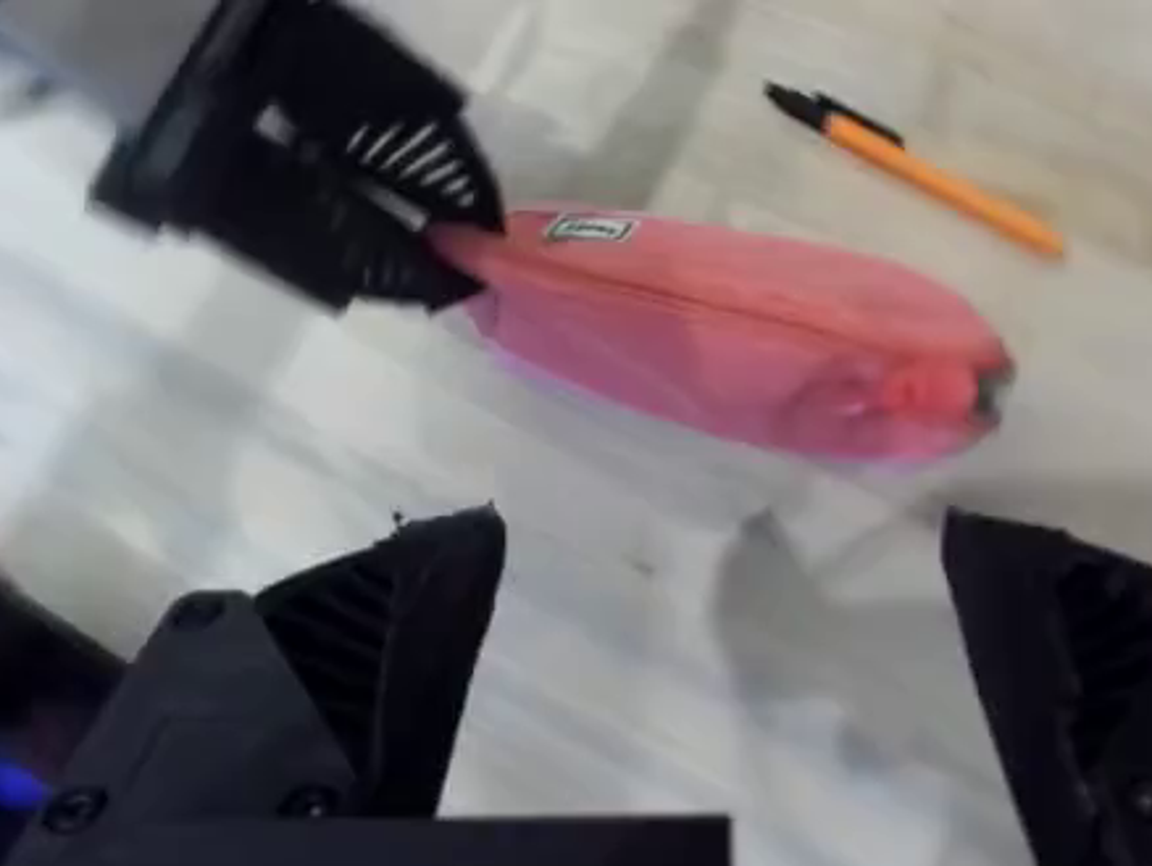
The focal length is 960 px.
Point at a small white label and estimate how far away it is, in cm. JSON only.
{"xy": [574, 227], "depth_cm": 37.7}
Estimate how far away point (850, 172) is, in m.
0.418
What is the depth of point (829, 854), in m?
0.411
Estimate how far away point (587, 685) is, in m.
0.434
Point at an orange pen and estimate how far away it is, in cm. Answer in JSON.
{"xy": [824, 114], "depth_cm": 41.2}
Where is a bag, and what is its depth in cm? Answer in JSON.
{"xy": [771, 340], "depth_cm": 33.1}
